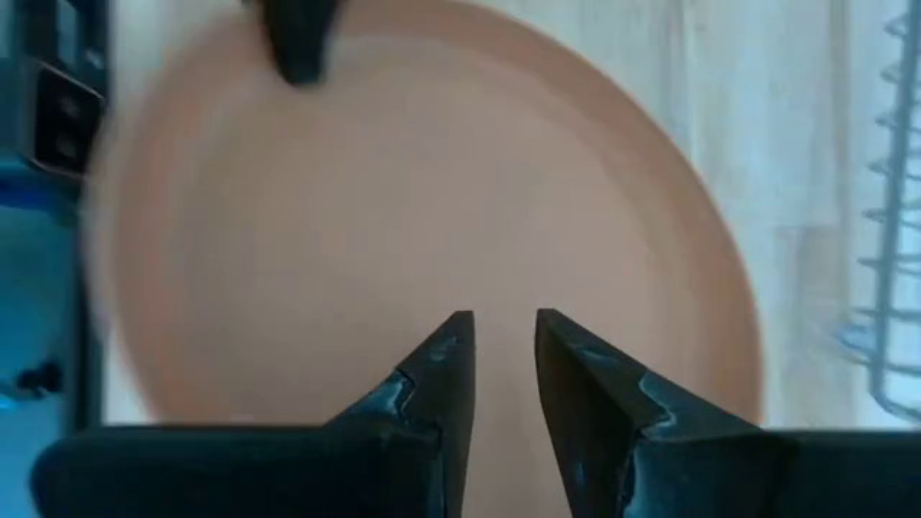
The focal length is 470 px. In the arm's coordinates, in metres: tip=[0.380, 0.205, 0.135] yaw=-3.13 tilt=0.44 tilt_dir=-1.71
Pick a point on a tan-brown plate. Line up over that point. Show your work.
Tan-brown plate: pixel (389, 199)
Where the gripper would land: (459, 310)
Error right in the image ≈ -0.037 m
Error up in the image ≈ 0.057 m
Image right, in the arm's axes = (cos(yaw), sin(yaw)) = (cos(-3.13), sin(-3.13)) = (-1.000, -0.012)
Image up, in the arm's axes = (-sin(yaw), cos(yaw)) = (0.012, -1.000)
Move = error right * image right + error up * image up = -0.037 * (-1.000, -0.012) + 0.057 * (0.012, -1.000) = (0.038, -0.057) m
Goal = tip + move = (0.380, 0.205) + (0.038, -0.057) = (0.418, 0.148) m
Distance to move = sqrt(0.038^2 + (-0.057)^2) = 0.069 m
Lined up before moving (within 0.02 m)? 0.069 >= 0.02, so no
